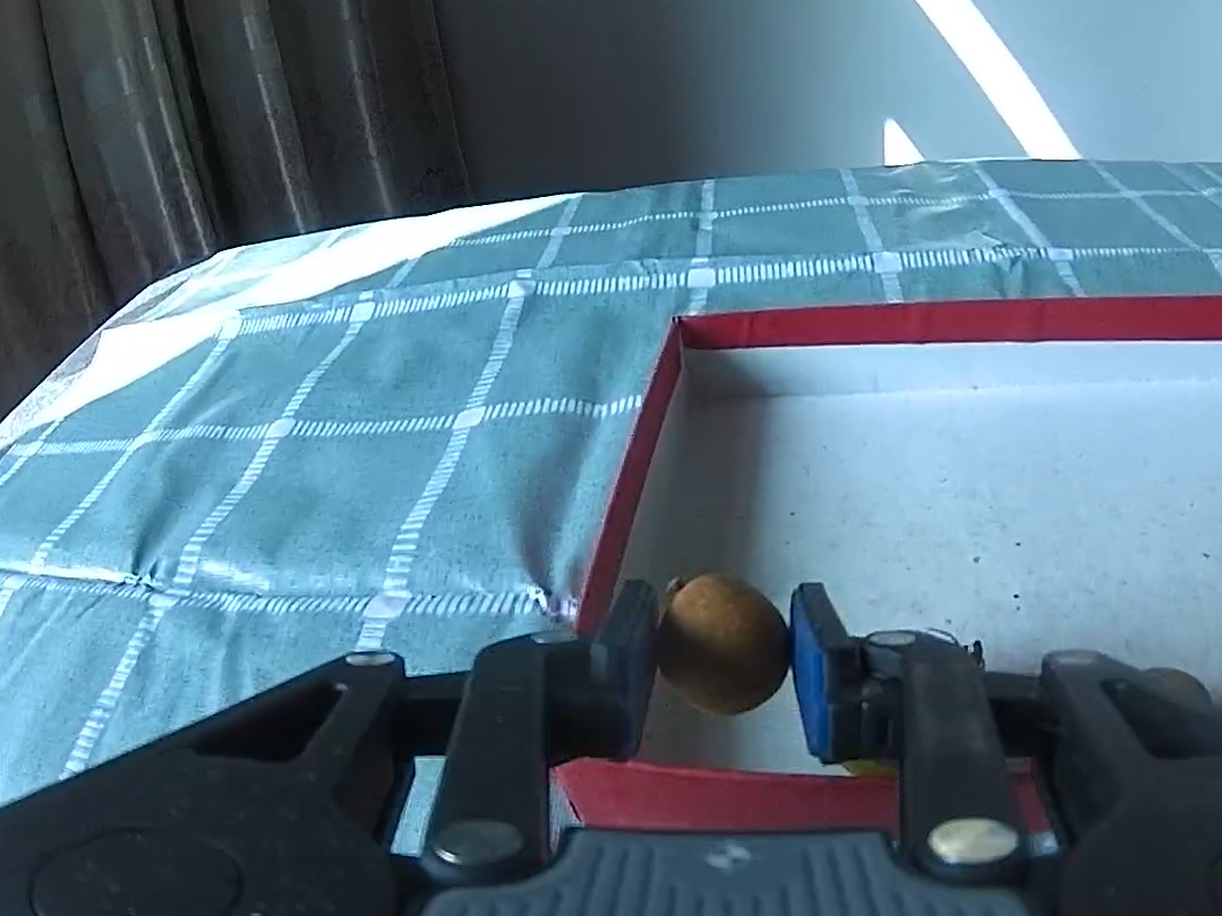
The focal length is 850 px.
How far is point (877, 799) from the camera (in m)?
0.147
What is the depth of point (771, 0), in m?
0.996
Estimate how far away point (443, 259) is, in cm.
47.6
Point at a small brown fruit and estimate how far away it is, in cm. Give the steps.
Position in the image: (724, 641)
Opposite edges: (705, 710), (742, 583)
Size in the image = √((742 − 705)² + (710 − 583)²) = 132 px
Real size ≈ 2.3 cm
Depth = focal length × real size ÷ size in the image = 850 × 2.3 ÷ 132 = 14.8 cm
